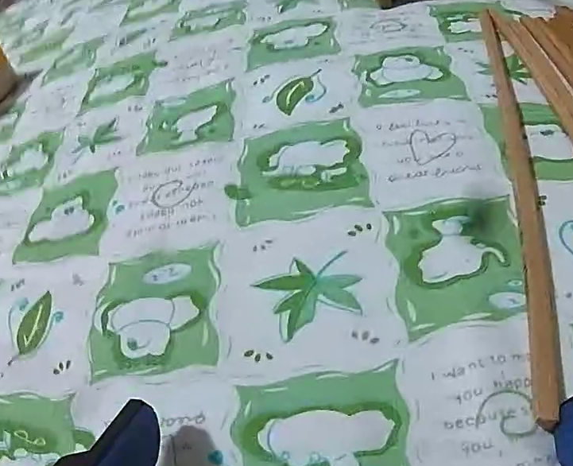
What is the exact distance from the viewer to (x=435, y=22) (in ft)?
0.728

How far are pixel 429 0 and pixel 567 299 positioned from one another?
0.189m

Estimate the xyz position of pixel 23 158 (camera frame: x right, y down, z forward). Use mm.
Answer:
(-137, -40, 226)

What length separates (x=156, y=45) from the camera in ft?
0.853

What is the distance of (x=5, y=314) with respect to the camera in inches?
6.34

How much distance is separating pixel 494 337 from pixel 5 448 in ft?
0.501

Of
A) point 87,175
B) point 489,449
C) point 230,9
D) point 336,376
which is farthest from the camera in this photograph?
point 230,9

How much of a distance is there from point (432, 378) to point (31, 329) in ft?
0.438

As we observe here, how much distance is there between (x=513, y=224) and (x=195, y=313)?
0.331ft

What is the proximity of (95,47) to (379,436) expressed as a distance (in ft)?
0.936

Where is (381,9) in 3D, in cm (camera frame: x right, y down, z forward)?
(4.7, -12.1, 24.0)

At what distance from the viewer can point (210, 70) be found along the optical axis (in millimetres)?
228

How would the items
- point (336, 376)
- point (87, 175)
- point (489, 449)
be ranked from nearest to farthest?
1. point (489, 449)
2. point (336, 376)
3. point (87, 175)

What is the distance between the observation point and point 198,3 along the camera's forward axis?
0.287 metres

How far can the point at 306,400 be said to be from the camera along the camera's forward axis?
0.120m

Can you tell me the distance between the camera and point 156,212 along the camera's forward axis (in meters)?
0.174

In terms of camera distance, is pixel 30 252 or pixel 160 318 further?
pixel 30 252

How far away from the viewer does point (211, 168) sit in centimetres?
18.2

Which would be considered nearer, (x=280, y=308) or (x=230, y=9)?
(x=280, y=308)

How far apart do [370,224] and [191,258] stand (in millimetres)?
59

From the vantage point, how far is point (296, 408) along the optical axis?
11.9 centimetres

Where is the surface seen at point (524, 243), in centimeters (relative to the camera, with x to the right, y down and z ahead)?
(7.0, 0.3, 13.3)

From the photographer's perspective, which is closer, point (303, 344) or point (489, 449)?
point (489, 449)
